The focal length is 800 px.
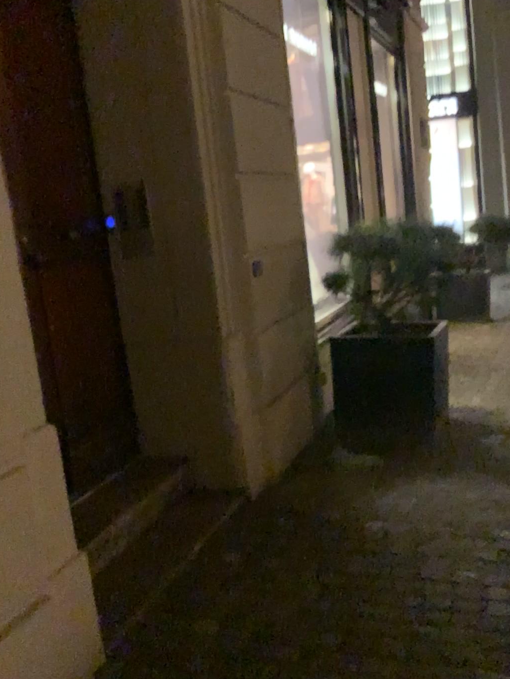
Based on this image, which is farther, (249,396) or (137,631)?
(249,396)

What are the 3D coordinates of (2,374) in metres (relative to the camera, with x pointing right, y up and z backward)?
(-0.65, -0.09, -2.08)

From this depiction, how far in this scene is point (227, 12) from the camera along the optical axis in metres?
3.85

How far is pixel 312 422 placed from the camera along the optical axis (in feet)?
15.4

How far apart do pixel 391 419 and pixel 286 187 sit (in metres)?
1.47

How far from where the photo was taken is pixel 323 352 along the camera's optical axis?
15.4 feet

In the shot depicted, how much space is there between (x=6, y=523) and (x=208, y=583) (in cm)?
104

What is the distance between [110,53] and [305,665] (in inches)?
106

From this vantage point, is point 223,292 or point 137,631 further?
point 223,292

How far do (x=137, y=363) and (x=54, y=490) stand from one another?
1596 millimetres

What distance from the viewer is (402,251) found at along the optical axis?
4.70 metres

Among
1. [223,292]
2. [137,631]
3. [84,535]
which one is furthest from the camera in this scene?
[223,292]

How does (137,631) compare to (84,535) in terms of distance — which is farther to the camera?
(84,535)

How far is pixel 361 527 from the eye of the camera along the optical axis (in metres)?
3.29

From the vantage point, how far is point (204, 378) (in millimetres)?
3761

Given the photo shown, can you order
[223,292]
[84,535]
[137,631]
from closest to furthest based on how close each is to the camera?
[137,631], [84,535], [223,292]

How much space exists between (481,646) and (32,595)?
128 cm

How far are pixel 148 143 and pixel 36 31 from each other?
642 mm

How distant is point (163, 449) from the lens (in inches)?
152

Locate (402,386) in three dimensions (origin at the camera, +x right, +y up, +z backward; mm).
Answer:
(840, -264, -4533)

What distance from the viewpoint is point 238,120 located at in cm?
393

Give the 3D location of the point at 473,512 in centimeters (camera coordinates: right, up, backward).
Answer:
(92, -73, -333)

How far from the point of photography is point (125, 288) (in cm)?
381
